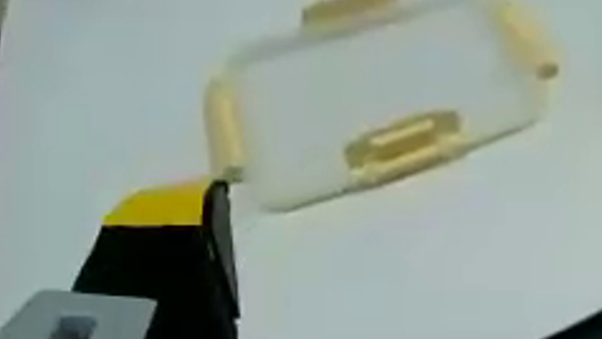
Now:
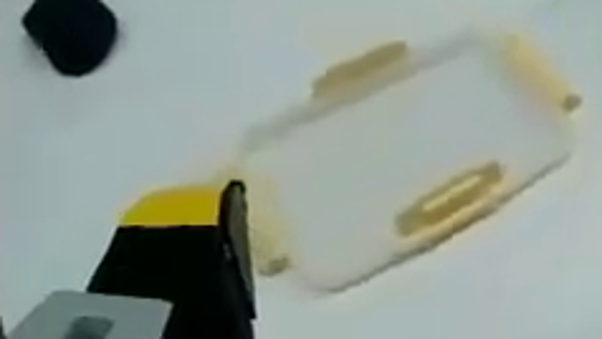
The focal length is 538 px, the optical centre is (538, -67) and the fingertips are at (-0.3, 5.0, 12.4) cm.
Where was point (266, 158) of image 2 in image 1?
[248, 77]
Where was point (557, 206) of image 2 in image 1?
[518, 166]
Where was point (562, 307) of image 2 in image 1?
[495, 268]
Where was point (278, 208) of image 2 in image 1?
[243, 124]
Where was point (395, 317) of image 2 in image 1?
[331, 245]
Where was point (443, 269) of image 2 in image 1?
[393, 208]
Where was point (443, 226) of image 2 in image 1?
[397, 165]
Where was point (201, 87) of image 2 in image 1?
[206, 6]
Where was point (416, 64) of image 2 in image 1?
[405, 11]
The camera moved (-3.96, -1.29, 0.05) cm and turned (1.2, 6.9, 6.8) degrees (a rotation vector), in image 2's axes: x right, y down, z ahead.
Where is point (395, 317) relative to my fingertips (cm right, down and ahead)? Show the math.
Match in image 1: (331, 245)
Lens distortion: large, but it has little effect on this depth
With the camera's turn undone = (331, 245) rotated by (-1.2, -6.9, -6.8) degrees = (292, 305)
Parallax in x = 292 - 395 = -103 px
Pixels from centre = 292 - 538 = -246 px
Depth = (focal length × move right - pixels from centre × move ahead) / parallax = (538 × (-3.96) - (-246) × 0.05) / (-103) = (-2130.48 - (-12.3)) / (-103) = -2118.18 / (-103) = 20.6 cm
Right of the camera ≈ -7.0 cm
Down from the camera ≈ 18.7 cm
Offset = (right, down, depth) - fingertips = (-7.0, 18.7, 20.6) - (-0.3, 5.0, 12.4) = (-6.7, 13.7, 8.2) cm
Between the fingers? no
